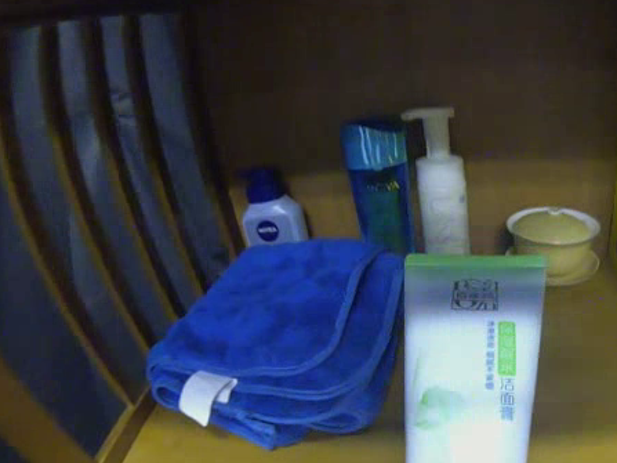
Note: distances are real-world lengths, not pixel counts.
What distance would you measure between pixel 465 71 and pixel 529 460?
0.37m

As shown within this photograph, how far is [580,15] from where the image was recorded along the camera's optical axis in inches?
12.54

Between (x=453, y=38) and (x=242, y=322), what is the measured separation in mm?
329

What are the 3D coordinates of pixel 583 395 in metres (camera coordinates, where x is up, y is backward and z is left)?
(-0.121, -0.237, -0.177)

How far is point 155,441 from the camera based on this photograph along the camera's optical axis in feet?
0.99

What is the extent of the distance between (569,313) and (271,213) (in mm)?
303

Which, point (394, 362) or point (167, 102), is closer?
point (394, 362)

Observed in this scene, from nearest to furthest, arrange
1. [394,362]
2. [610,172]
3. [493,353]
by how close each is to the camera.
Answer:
[493,353] < [394,362] < [610,172]

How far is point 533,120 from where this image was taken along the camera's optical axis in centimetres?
37.8

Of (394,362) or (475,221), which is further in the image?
(475,221)

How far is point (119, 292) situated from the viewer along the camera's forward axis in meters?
0.34

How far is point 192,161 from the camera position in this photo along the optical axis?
459mm

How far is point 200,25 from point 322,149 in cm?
21.9

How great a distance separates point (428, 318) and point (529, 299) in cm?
2.9

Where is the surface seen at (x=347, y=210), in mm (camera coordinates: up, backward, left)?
(25, -482, -40)

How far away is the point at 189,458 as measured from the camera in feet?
0.91

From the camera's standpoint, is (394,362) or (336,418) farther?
(394,362)

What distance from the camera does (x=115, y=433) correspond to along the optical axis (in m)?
0.30

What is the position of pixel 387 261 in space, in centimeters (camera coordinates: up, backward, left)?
(-2.6, -33.2, -5.8)

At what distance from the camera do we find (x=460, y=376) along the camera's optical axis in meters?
0.11

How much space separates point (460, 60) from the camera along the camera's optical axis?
37.7 cm

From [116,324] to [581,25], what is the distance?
0.49 metres

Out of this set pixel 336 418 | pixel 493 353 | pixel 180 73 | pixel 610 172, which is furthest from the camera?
pixel 180 73
